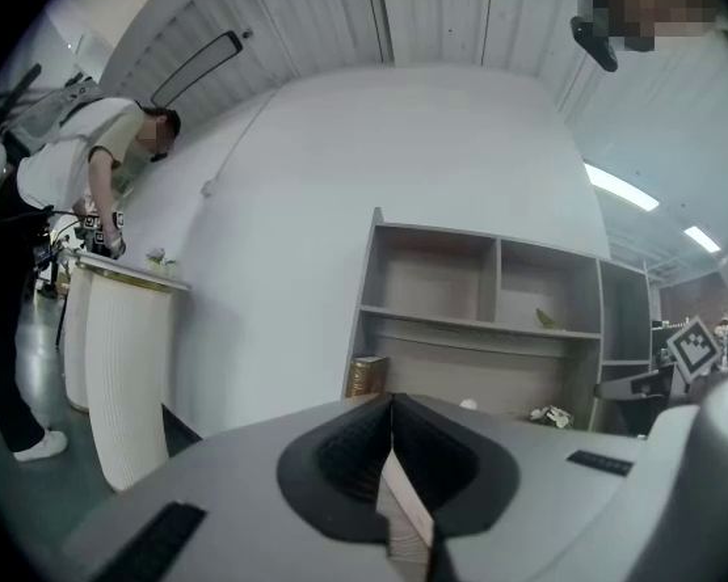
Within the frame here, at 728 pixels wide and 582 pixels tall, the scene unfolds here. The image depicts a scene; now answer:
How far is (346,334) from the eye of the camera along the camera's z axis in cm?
57.8

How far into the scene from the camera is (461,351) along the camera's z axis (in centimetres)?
47.9

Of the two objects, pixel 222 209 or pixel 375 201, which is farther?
pixel 222 209

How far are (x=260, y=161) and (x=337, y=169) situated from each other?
50.1cm

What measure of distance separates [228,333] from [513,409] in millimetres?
992

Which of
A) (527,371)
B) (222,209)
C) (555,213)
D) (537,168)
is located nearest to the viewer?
(527,371)

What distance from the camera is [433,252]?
550 millimetres

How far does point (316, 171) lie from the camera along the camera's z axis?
2.522ft

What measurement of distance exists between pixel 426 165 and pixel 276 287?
70.5cm

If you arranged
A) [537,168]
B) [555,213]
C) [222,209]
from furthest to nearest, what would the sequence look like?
[222,209]
[537,168]
[555,213]

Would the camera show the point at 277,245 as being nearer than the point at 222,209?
Yes

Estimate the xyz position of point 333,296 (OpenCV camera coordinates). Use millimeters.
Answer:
(-94, 18, 617)

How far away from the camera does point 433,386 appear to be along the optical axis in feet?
1.568

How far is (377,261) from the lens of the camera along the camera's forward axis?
21.25 inches

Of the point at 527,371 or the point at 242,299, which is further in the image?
the point at 242,299

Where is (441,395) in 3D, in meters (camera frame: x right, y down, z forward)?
(0.204, 0.283, 0.468)

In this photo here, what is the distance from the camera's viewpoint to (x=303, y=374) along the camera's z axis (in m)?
0.585

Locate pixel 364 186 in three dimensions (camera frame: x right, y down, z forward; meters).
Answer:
(-0.006, -0.385, 0.689)

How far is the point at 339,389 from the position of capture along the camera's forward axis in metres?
0.545

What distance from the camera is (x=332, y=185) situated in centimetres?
72.6

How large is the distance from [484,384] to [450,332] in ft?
0.585

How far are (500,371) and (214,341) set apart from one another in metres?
1.017

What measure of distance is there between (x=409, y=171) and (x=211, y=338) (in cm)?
101.9
